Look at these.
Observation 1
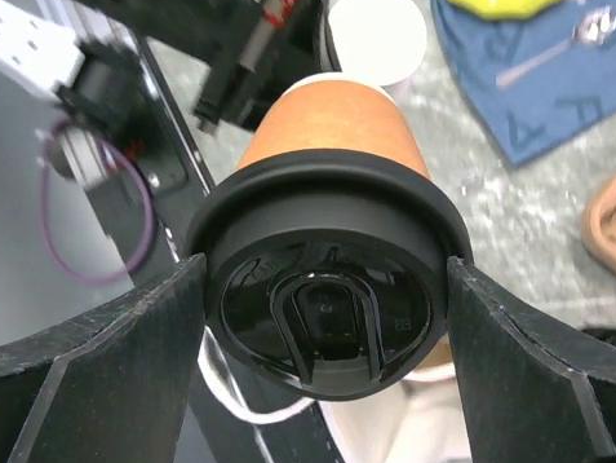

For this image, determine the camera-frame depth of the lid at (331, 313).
15.7 centimeters
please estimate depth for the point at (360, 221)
13.1 centimeters
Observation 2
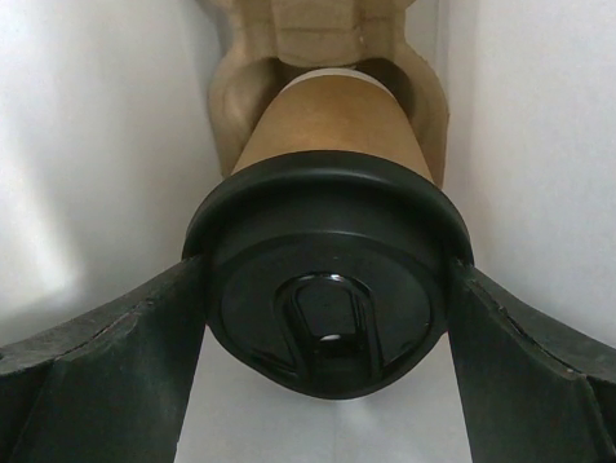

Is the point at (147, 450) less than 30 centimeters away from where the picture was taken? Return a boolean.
True
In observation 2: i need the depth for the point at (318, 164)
13.1 centimeters
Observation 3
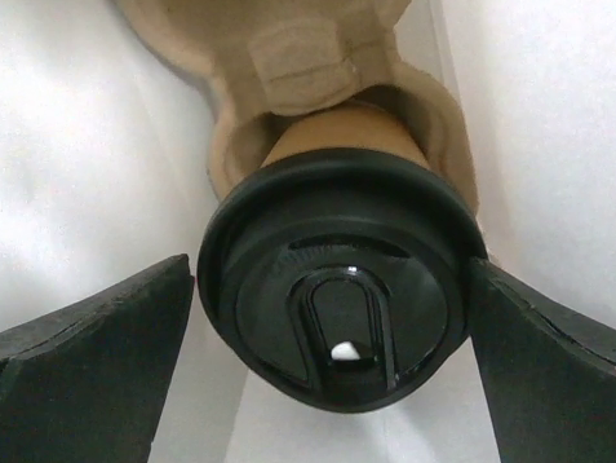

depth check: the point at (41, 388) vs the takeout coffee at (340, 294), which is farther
The takeout coffee at (340, 294)
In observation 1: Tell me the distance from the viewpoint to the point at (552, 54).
59.3 centimeters
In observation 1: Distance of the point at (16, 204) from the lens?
61.5 centimeters
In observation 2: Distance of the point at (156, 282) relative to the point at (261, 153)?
5.6 centimeters
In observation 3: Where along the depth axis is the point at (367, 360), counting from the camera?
14.6 centimeters
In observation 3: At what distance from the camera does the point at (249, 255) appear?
12.8 centimeters
